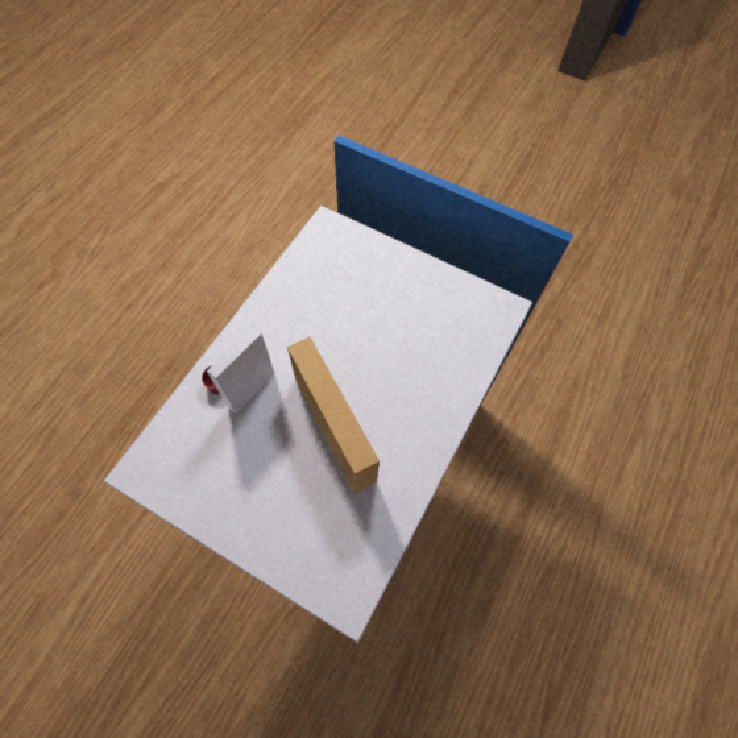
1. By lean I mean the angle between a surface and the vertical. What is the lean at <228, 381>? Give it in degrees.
approximately 0°
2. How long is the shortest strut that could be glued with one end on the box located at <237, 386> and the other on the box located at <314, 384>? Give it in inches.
approximately 1.5 in
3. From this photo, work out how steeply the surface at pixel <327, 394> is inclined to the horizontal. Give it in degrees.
approximately 0°
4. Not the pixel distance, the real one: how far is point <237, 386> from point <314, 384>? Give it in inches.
approximately 5.7 in
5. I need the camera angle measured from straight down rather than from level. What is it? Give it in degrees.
approximately 26°
